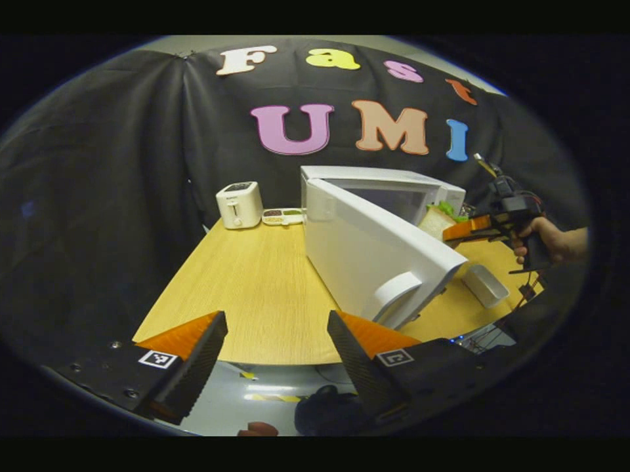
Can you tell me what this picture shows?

A wide-angle view of a wooden table with a toaster and a white microwave with its door open, where a person's hand holds a second gripper on the right, in front of a black curtain with colourful letters.

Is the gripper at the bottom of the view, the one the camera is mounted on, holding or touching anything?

No, its jaws look open and empty.

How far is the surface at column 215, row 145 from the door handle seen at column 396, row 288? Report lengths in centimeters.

84.6 cm or so.

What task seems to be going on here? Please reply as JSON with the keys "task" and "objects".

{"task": "using a hand-held gripper at the open microwave, apparently to move food in or out", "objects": ["microwave", "hand-held gripper", "food with bread and greens"]}

